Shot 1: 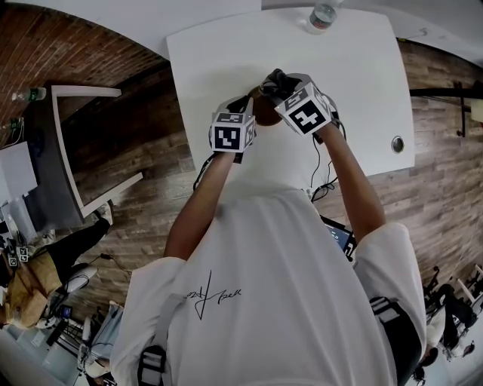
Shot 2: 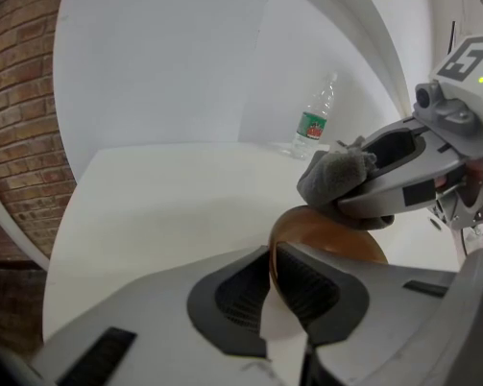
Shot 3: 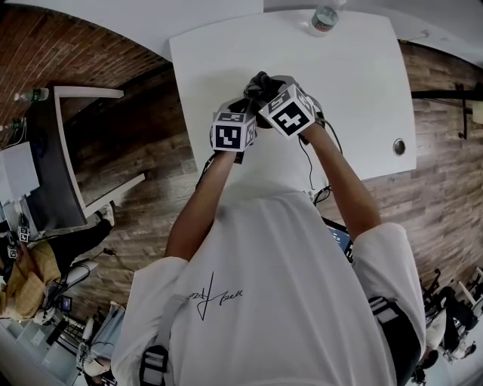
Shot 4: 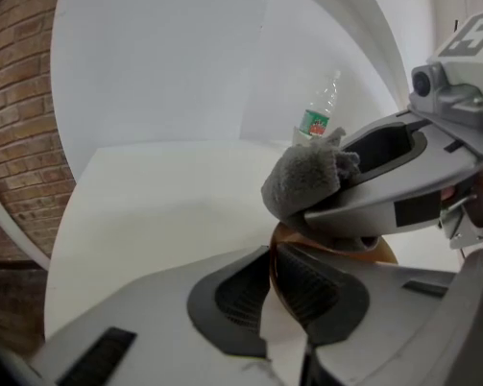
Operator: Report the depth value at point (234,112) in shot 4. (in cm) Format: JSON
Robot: {"value_cm": 29.7}
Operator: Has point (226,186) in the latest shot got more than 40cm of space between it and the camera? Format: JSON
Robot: {"value": false}
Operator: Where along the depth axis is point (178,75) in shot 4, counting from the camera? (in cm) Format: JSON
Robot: {"value_cm": 20.4}
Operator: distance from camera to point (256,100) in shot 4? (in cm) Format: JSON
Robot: {"value_cm": 30.3}
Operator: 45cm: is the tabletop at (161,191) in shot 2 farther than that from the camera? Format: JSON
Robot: {"value": false}
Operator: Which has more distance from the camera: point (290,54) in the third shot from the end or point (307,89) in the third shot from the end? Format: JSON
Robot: {"value": "point (307,89) in the third shot from the end"}
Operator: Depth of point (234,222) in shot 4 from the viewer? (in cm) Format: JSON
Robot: {"value_cm": 17.3}
